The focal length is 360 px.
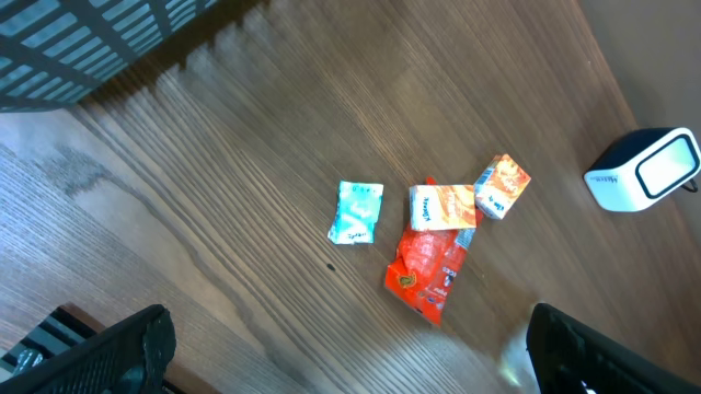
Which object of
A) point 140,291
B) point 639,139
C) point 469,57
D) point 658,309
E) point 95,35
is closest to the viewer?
point 95,35

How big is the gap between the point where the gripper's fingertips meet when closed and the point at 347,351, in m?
0.395

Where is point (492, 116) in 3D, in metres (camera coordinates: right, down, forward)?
(0.193, -0.112, 0.485)

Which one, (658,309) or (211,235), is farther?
(658,309)

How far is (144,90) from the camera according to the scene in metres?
0.346

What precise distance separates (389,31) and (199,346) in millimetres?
424

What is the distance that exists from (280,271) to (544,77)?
1.490 feet

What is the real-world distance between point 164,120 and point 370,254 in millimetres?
275

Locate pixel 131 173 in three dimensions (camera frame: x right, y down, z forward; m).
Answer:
(-0.218, -0.025, 0.352)

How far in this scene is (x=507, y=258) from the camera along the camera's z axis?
0.523 m

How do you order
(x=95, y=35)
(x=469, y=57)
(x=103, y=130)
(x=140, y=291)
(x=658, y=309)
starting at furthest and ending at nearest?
(x=658, y=309)
(x=469, y=57)
(x=140, y=291)
(x=103, y=130)
(x=95, y=35)

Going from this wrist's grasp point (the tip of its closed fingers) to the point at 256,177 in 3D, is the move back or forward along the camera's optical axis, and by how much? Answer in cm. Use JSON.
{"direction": "forward", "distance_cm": 29.7}

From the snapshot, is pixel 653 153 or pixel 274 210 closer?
pixel 274 210

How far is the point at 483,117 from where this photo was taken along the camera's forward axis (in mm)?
481

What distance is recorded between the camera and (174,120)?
0.359 metres

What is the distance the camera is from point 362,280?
44.9 centimetres

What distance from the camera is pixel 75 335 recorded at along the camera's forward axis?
33.7 cm

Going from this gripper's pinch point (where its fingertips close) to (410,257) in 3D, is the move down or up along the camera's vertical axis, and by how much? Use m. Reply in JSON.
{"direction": "down", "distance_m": 0.038}

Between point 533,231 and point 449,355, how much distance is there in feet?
0.730

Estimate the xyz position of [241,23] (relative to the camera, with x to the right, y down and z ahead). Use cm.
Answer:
(-11.4, -18.2, 36.8)

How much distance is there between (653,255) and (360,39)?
25.40 inches

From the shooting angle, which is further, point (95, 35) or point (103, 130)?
point (103, 130)

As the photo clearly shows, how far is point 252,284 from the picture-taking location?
40.4 centimetres

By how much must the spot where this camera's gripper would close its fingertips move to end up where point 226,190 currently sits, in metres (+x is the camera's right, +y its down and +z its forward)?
(-0.134, -0.041, 0.288)

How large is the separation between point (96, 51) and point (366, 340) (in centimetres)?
41.1

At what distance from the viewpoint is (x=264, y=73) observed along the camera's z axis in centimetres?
38.2

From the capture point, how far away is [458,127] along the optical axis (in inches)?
18.49
